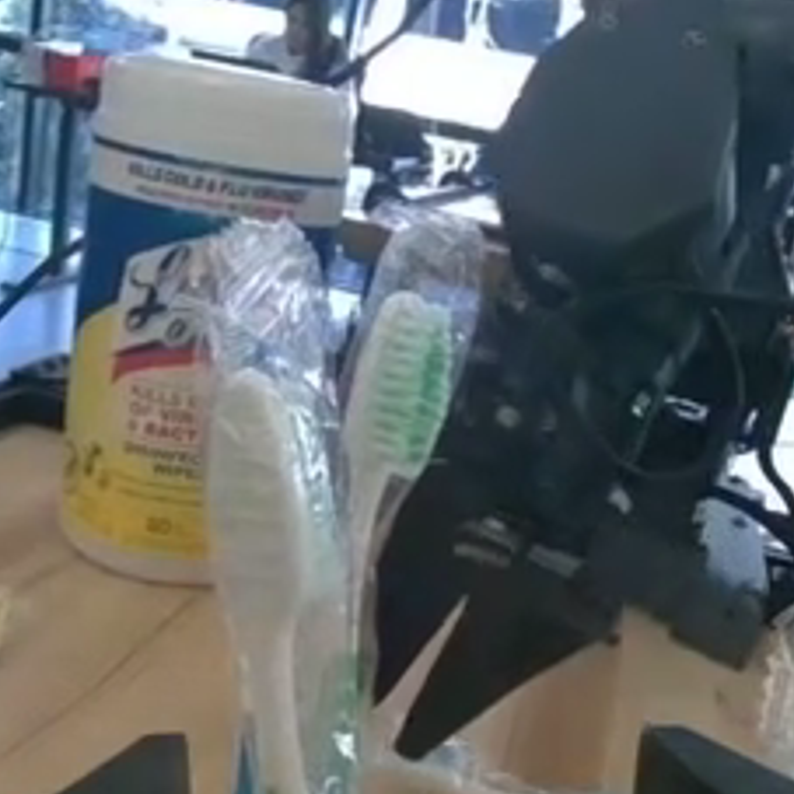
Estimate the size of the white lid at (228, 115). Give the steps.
Actual size ≈ 9.7 cm
Endpoints: (103, 93), (347, 137)
Size in the image = √((347 − 103)² + (137 − 93)²) = 248 px
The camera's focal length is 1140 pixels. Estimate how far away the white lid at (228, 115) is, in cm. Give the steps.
Distance = focal length × actual size / size in the image = 1140 × 9.7 / 248 = 44.6 cm
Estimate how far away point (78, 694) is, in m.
0.411
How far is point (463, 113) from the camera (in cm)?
397.1
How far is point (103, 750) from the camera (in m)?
0.383
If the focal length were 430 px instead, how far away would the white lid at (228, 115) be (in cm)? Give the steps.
Distance = focal length × actual size / size in the image = 430 × 9.7 / 248 = 16.8 cm
